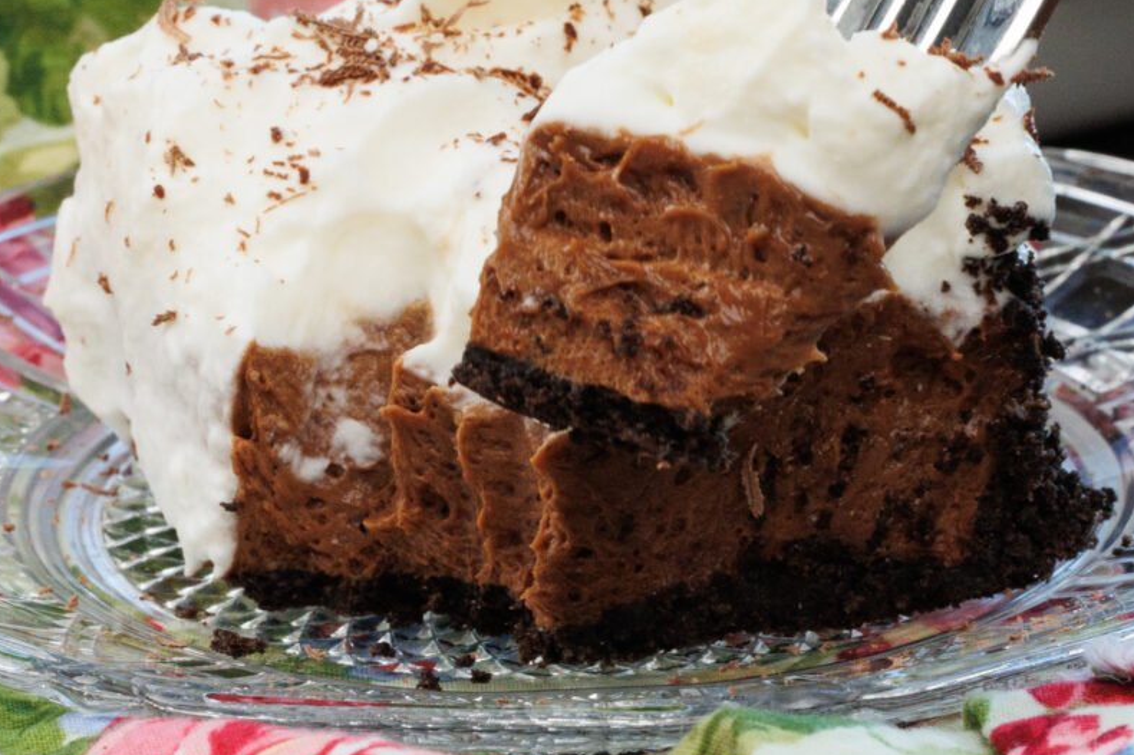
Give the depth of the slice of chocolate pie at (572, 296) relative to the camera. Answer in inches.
The camera is 13.4 in from the slice of chocolate pie at (572, 296).
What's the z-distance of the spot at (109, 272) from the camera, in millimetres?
Looks like 386 mm.
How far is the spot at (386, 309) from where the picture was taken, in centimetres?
It's 36.8 cm away.
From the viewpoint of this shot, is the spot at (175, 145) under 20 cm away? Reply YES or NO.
NO
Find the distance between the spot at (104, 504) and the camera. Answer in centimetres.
The camera is 38.9 cm from the spot at (104, 504).
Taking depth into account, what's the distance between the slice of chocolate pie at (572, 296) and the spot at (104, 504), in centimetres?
~6.9 cm
